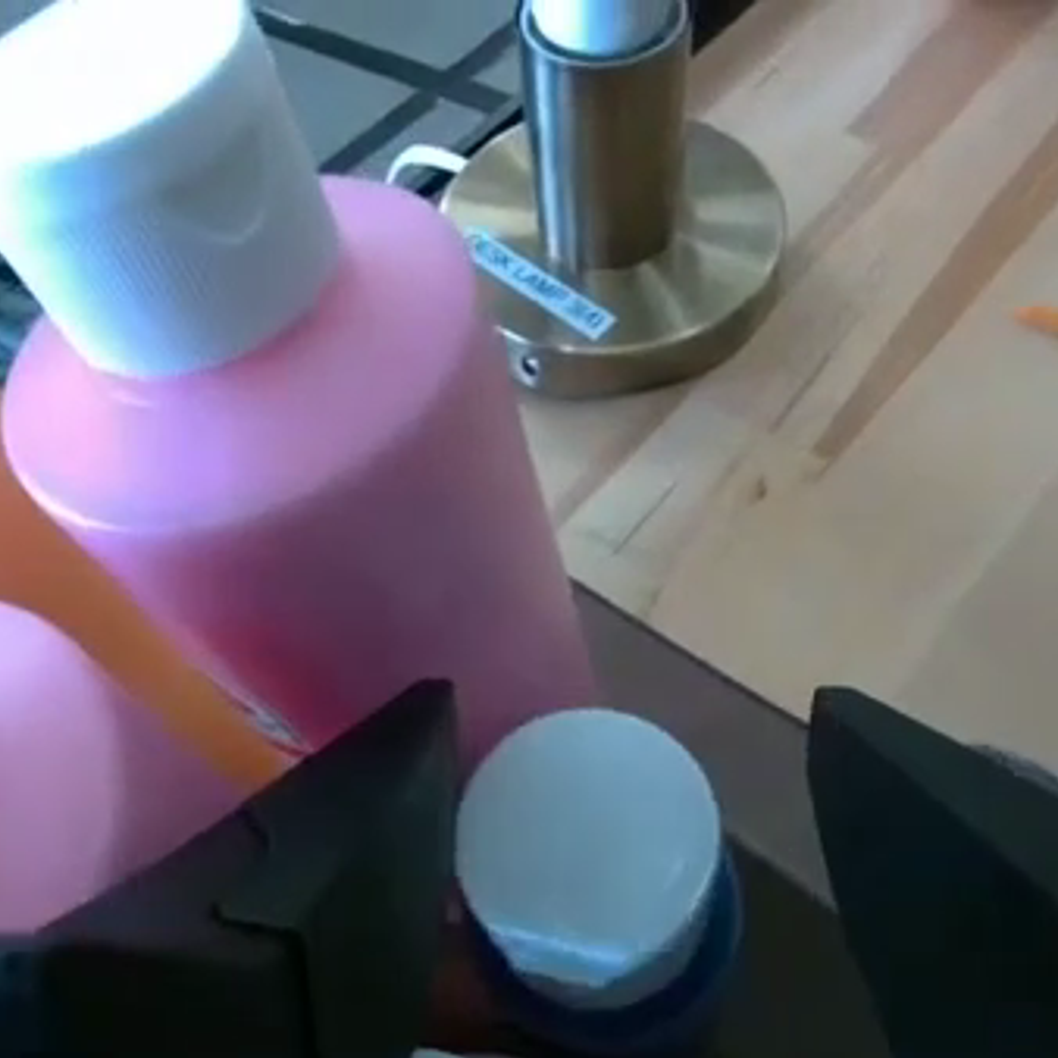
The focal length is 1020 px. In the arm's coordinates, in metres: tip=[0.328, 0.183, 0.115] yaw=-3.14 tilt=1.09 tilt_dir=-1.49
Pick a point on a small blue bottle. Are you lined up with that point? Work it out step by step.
Small blue bottle: at (593, 862)
Where the gripper would land if lowered vertically: (638, 748)
Error right in the image ≈ -0.005 m
Error up in the image ≈ -0.015 m
Image right, in the arm's axes = (cos(yaw), sin(yaw)) = (cos(-3.14), sin(-3.14)) = (-1.000, -0.002)
Image up, in the arm's axes = (-sin(yaw), cos(yaw)) = (0.002, -1.000)
Move = error right * image right + error up * image up = -0.005 * (-1.000, -0.002) + (-0.015) * (0.002, -1.000) = (0.005, 0.015) m
New position = tip + move = (0.328, 0.183) + (0.005, 0.015) = (0.333, 0.198) m
Length of the move = sqrt(0.005^2 + 0.015^2) = 0.016 m
Lined up (within 0.02 m)? 0.016 < 0.02, so yes
